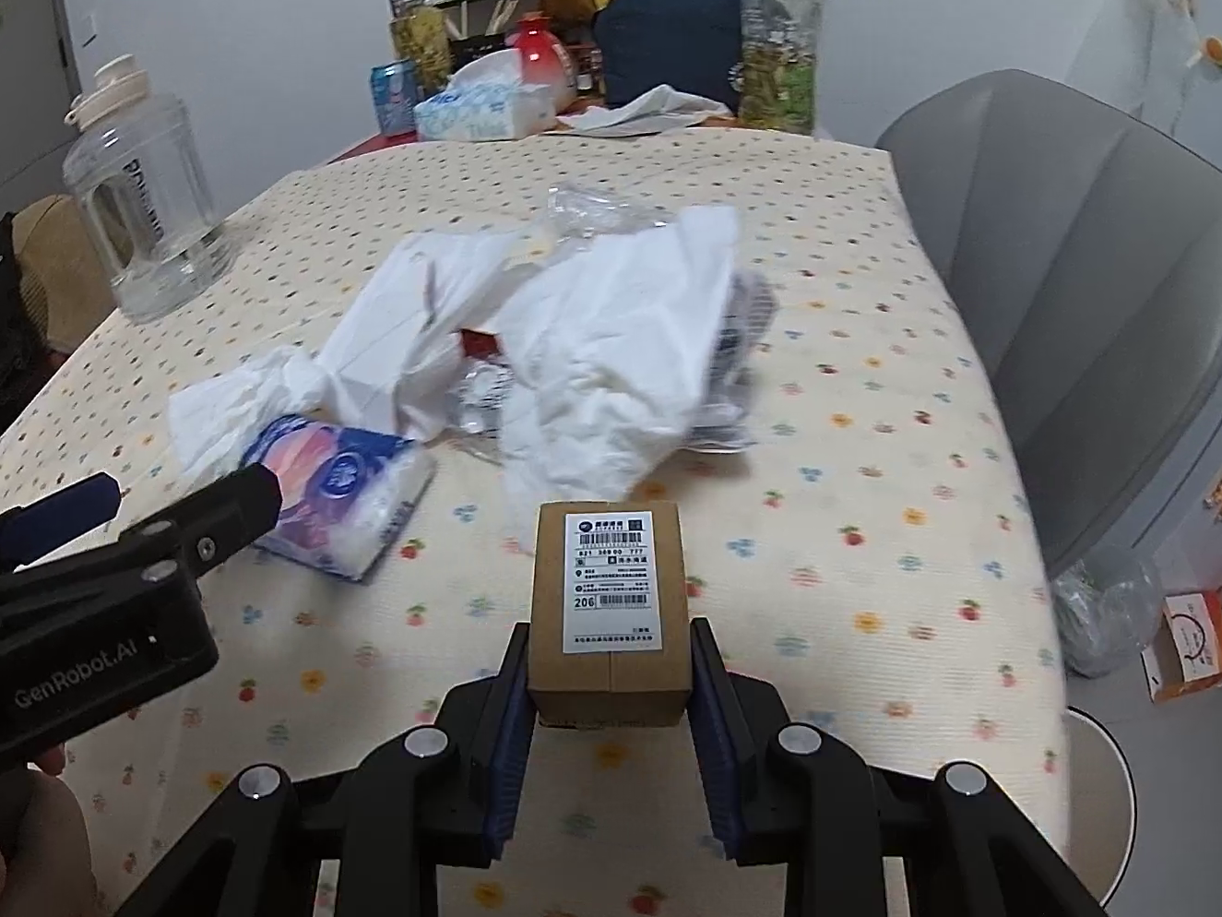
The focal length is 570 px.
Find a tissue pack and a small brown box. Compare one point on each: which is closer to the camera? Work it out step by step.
Tissue pack: at (348, 483), depth ≈ 17.3 cm
Small brown box: at (609, 613), depth ≈ 11.0 cm
Depths: 11.0 < 17.3
Answer: small brown box
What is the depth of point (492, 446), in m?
0.20
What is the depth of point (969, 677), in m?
0.13
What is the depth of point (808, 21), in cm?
40.7
